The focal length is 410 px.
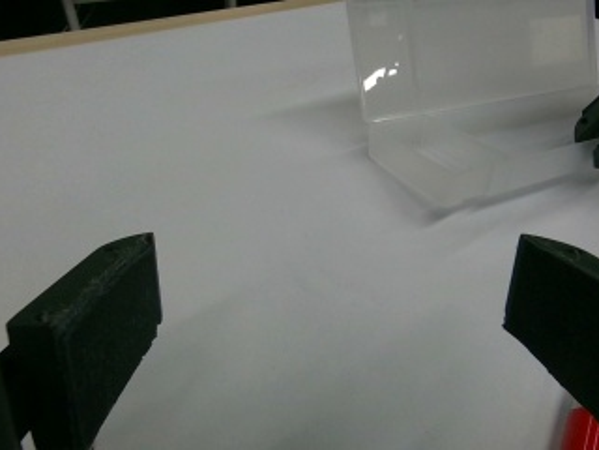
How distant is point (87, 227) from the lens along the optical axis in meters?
0.19

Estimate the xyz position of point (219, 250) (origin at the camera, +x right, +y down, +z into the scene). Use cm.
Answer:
(-3.7, 1.2, 18.6)

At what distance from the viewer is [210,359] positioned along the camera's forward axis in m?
0.15

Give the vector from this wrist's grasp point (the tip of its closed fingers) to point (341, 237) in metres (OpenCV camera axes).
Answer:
(0.011, -0.001, 0.085)

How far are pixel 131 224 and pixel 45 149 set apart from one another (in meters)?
0.09

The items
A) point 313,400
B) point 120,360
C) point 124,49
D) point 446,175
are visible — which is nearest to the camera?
point 120,360

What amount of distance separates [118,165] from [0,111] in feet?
0.37

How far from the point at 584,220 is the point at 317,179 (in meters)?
0.15

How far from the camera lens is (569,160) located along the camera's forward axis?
231 millimetres

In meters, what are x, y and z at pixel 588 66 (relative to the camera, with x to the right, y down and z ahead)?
(0.215, -0.118, 0.300)

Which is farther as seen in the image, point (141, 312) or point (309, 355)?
point (309, 355)

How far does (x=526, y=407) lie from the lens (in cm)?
14.2

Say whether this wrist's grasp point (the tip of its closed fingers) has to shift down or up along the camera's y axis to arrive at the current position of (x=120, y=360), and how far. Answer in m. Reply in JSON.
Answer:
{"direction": "down", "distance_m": 0.019}

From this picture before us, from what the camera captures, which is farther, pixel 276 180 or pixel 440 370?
pixel 276 180

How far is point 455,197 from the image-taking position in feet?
0.71

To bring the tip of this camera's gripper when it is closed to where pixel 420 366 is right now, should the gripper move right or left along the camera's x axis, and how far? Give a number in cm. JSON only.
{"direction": "right", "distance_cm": 3.5}

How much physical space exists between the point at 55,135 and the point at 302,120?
0.516 ft

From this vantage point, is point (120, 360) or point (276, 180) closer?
point (120, 360)

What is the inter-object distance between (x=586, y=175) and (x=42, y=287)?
11.99 inches

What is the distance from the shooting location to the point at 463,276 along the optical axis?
184 millimetres

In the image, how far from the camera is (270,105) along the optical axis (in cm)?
29.1

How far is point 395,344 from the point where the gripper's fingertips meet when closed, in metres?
0.07

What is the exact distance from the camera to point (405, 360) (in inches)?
5.98

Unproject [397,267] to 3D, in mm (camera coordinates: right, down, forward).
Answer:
(45, 19, 186)

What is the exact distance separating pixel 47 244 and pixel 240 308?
0.10m

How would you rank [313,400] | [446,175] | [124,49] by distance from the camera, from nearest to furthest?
[313,400]
[446,175]
[124,49]

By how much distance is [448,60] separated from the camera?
25.2 centimetres
